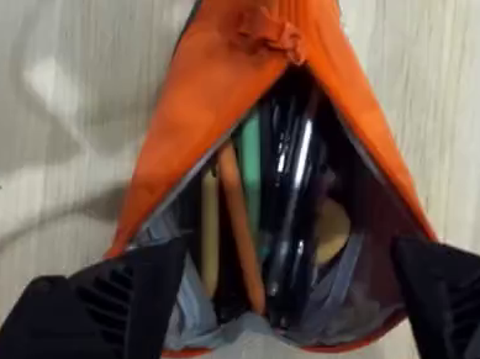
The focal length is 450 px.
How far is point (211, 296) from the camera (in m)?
0.254
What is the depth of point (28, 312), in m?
0.164
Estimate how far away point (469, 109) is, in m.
0.305
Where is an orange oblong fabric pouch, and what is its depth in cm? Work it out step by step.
Location: (251, 41)
Endpoints: (132, 178), (410, 178)
Span in pixels = 410 − 132 = 278 px
Physical span ≈ 12.5 cm
Depth = focal length × physical span / span in pixels = 450 × 12.5 / 278 = 20.2 cm
